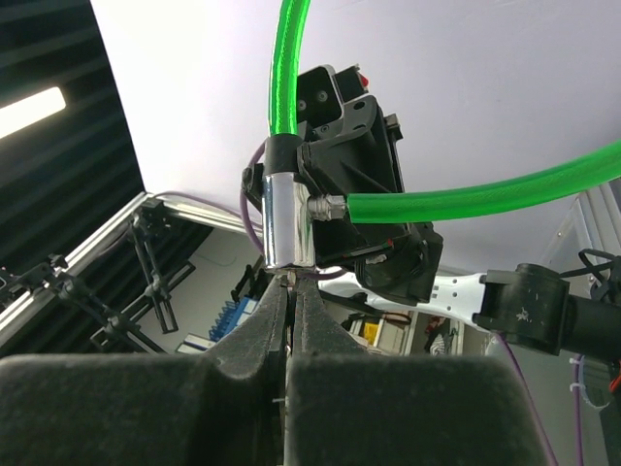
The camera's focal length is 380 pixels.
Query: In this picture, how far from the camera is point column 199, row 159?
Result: 32.7 inches from the camera.
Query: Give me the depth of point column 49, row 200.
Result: Point column 49, row 200 sits about 103.1 inches away.
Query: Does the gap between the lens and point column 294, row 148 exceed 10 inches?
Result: no
